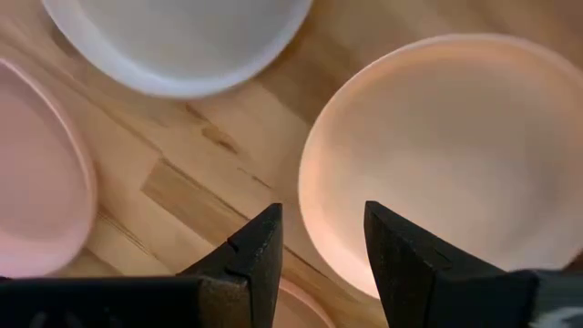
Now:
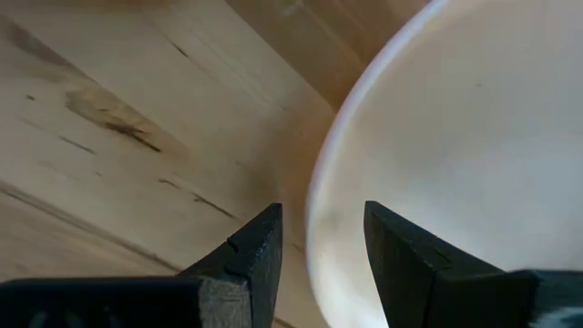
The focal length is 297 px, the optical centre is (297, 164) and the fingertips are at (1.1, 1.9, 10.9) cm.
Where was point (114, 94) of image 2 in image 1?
[220, 130]
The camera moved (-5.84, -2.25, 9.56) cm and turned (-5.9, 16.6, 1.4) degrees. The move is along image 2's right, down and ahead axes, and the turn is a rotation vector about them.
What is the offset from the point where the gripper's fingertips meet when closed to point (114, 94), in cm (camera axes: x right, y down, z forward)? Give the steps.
In image 1: (220, 130)
Lens distortion: small
With the camera's turn undone = (220, 130) rotated by (5.9, -16.6, -1.4) degrees = (114, 95)
Parallax in y = 95 - 94 = 1 px, too small to triangulate
Estimated depth ≈ 9.2 cm
Right of the camera = (x - centre x) · depth / focal length = (114 - 297) · 9.2 / 297 = -5.7 cm
Down from the camera = (y - centre y) · depth / focal length = (94 - 164) · 9.2 / 297 = -2.2 cm
From the fingertips = (right, down, depth) - fingertips = (-5.7, -2.2, 9.2) - (1.1, 1.9, 10.9) = (-6.8, -4.1, -1.7) cm
Is that point where the fingertips would close? no
